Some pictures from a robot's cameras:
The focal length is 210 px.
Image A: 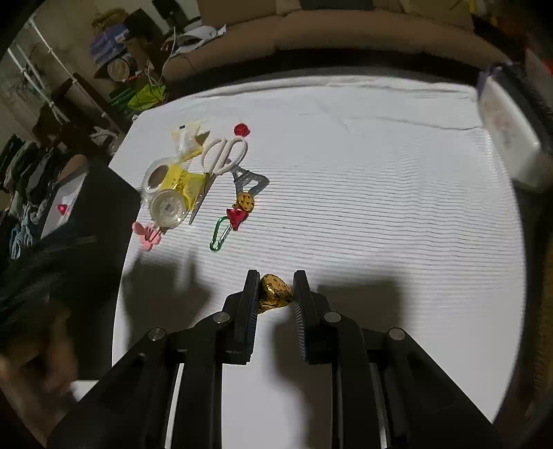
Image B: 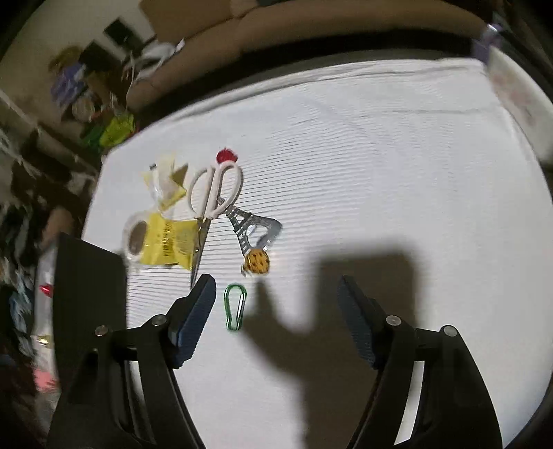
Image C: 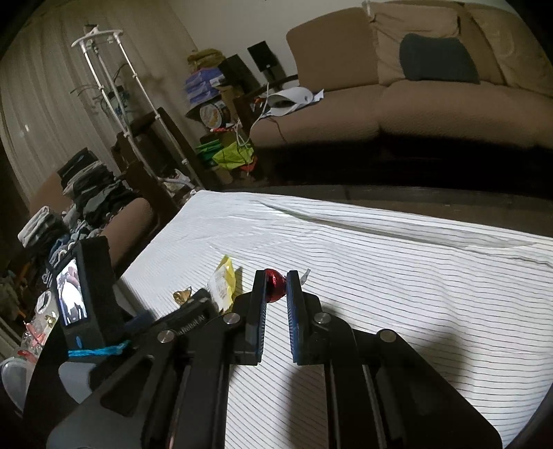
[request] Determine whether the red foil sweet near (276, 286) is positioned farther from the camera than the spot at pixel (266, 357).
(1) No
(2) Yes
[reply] (1) No
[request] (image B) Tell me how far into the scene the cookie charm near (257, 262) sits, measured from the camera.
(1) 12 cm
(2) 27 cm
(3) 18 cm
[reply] (3) 18 cm
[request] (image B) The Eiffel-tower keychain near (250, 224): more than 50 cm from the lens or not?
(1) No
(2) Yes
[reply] (1) No
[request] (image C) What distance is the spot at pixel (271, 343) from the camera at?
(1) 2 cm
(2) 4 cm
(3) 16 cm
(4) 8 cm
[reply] (3) 16 cm
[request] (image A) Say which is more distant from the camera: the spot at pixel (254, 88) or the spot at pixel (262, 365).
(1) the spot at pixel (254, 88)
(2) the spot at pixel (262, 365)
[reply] (1) the spot at pixel (254, 88)
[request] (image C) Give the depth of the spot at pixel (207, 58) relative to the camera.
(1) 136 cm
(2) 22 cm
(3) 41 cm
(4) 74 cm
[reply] (1) 136 cm
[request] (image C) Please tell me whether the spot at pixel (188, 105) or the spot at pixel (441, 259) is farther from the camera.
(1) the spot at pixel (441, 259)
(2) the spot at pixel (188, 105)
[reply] (2) the spot at pixel (188, 105)
